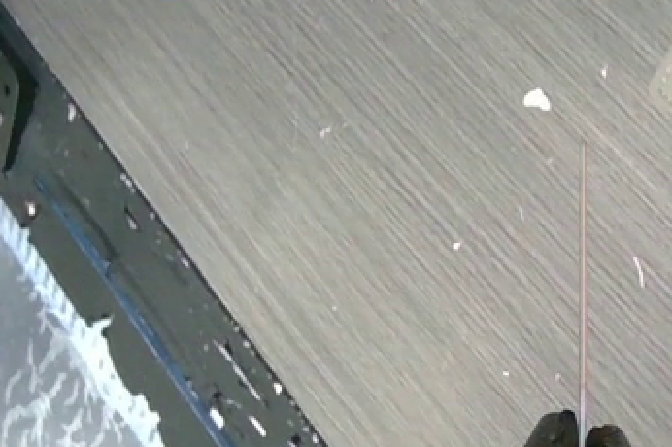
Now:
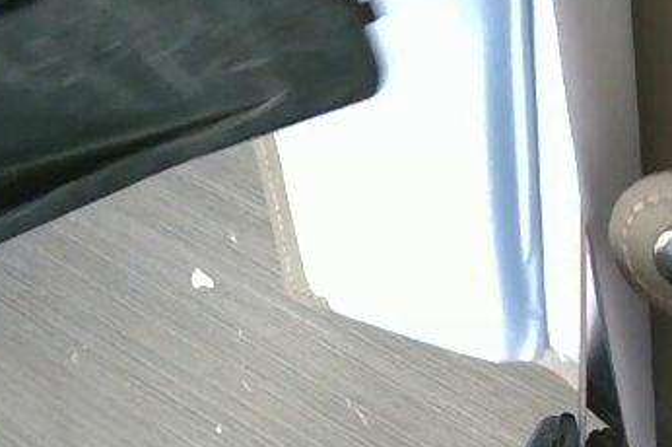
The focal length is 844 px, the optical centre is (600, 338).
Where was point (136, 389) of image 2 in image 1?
[380, 182]
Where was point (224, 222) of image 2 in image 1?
[602, 54]
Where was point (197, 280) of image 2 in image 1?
[531, 99]
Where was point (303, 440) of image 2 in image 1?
[555, 281]
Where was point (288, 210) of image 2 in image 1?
out of view
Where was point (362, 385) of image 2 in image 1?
[661, 247]
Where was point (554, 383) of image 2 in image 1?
out of view
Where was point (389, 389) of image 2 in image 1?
out of view
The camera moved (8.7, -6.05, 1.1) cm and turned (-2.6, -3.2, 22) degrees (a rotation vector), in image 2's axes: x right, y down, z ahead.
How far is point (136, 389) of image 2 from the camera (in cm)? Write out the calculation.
Match in image 1: (380, 182)
Lens distortion: small
Without the rotation = (380, 182) rotated by (2.6, 3.2, -22) degrees = (378, 230)
Shift in x = 378 - 136 = 242 px
Pixels from centre = 378 - 600 = -222 px
Depth = (focal length × move right - pixels from centre × move ahead) / shift = (844 × 8.7 - (-222) × 1.1) / 242 = (7342.8 - (-244.2)) / 242 = 7587 / 242 = 31.4 cm
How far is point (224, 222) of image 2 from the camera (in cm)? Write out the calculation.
Match in image 1: (602, 54)
Lens distortion: small
Without the rotation = (602, 54) rotated by (2.6, 3.2, -22) degrees = (533, 24)
Shift in x = 533 - 224 = 309 px
Pixels from centre = 533 - 600 = -67 px
Depth = (focal length × move right - pixels from centre × move ahead) / shift = (844 × 8.7 - (-67) × 1.1) / 309 = (7342.8 - (-73.7)) / 309 = 7416.5 / 309 = 24.0 cm
